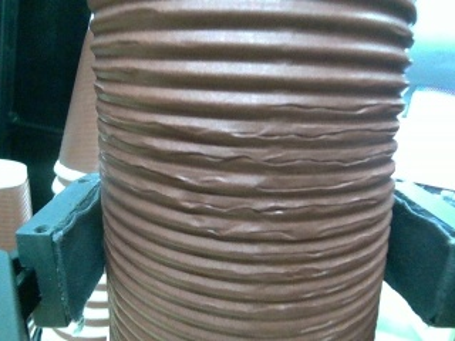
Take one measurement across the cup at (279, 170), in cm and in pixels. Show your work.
True size ≈ 6.2 cm
Edges: (101, 170), (393, 170)
Apparent size = 393 - 101 = 292 px
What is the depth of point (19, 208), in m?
0.254
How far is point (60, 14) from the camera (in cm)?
119.7
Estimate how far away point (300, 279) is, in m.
0.060
